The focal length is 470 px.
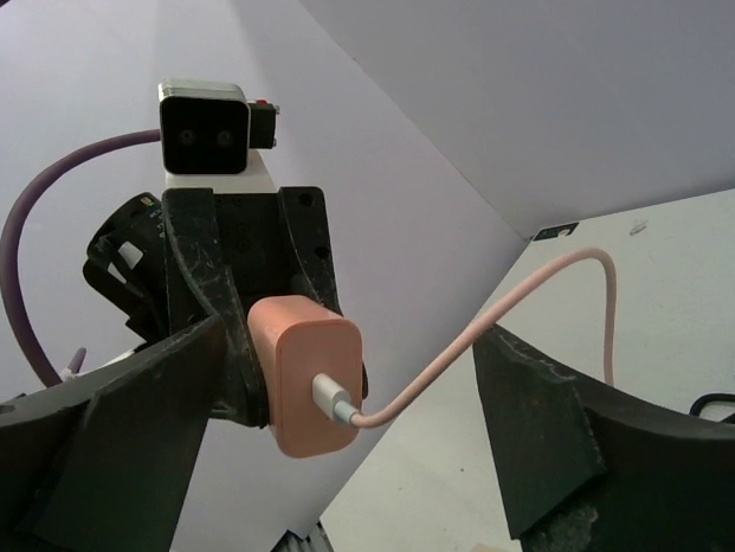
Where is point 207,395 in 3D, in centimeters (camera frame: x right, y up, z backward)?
(-4.7, -3.5, -13.5)

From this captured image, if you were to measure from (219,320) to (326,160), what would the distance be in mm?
774

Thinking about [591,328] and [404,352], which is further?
[404,352]

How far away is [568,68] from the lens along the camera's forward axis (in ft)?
2.07

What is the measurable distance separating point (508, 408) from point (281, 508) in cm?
82.6

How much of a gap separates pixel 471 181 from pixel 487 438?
55.1cm

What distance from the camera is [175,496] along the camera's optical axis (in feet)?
0.37

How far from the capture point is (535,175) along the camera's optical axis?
837 mm

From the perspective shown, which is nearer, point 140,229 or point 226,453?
point 140,229

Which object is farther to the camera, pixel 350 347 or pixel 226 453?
pixel 226 453

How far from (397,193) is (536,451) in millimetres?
853

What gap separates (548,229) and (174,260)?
2.814 feet

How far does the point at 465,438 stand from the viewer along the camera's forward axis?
647mm

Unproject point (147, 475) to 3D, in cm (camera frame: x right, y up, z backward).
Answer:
(-4.7, -4.3, -9.8)

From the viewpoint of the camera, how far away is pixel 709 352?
45.0 cm

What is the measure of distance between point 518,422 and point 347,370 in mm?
54

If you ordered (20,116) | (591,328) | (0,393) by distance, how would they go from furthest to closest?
(20,116) → (0,393) → (591,328)

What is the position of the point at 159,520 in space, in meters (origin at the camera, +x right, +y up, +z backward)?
(-0.047, -0.056, -0.104)

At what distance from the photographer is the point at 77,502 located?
0.07 meters

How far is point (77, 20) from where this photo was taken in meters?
0.77

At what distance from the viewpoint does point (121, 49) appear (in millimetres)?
786

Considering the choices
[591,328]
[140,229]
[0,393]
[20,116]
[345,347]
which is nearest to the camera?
[345,347]

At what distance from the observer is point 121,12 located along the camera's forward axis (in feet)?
2.59
